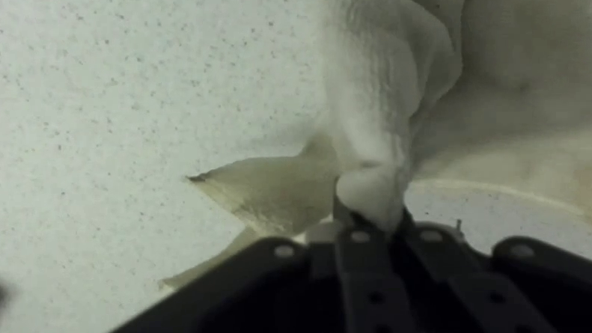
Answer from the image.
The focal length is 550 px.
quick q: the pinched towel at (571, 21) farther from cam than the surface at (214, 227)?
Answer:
No
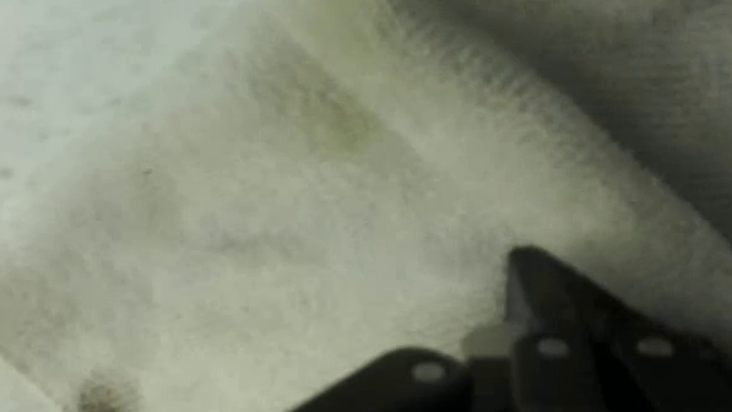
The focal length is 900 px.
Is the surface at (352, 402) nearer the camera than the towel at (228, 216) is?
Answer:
Yes
